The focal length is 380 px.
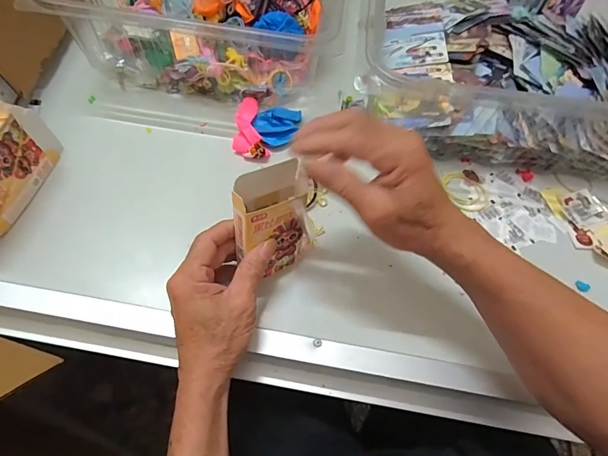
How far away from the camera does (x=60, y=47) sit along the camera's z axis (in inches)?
20.27

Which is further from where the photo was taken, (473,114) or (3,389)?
(473,114)

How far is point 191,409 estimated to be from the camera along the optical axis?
0.290 meters

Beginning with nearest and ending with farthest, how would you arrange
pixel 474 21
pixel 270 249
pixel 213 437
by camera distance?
pixel 213 437 → pixel 270 249 → pixel 474 21

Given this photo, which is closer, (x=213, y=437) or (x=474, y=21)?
(x=213, y=437)

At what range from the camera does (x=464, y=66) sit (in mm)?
502

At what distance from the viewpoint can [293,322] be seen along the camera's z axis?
385 mm

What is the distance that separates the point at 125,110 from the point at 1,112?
152mm

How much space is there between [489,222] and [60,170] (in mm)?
515

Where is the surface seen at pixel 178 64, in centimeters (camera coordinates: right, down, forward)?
(-15.8, -20.5, 47.2)

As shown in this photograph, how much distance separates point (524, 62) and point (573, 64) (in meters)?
0.063

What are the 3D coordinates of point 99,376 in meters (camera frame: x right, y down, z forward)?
(-0.496, 0.359, 0.891)

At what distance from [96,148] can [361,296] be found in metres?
0.372

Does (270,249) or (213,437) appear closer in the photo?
(213,437)

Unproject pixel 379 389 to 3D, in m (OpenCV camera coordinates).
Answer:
(0.078, 0.171, 0.406)

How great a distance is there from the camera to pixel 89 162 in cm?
46.2

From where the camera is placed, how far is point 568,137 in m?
0.462

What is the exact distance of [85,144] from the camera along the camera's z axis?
468mm

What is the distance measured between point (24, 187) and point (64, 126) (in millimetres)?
107

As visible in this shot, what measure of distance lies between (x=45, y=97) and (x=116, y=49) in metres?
0.116

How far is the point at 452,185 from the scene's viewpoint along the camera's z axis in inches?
18.99

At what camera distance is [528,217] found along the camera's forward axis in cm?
46.7

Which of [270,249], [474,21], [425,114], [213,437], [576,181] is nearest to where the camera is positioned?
[213,437]
